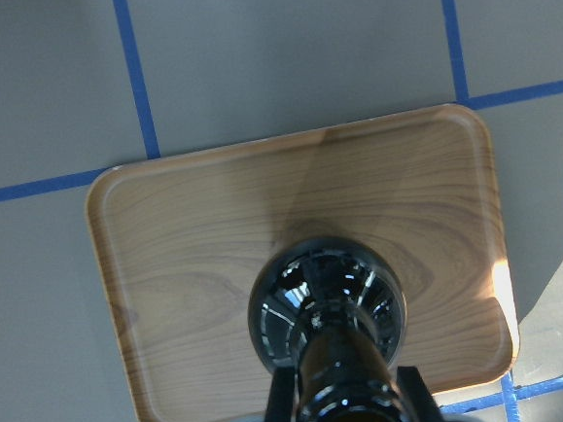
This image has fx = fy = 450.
Compared with the jaws, is the tray near (193, 241) on the left or the right?
[a] left
[b] right
=> a
Suppose you drive the end effector forward by 0.02 meters. Would you still come up short of the wine near (328, 290)?
[a] Yes
[b] No
=> a
How far must you still advance to be level with the tray near (193, 241)?
[a] 0.845 meters
[b] 0.195 meters
[c] 0.518 meters
[d] 0.318 meters
=> b
Tell me the horizontal and vertical moves to align the end effector with the wine near (328, 290).
[a] left: 0.005 meters; up: 0.029 meters
[b] left: 0.005 meters; down: 0.029 meters
=> a
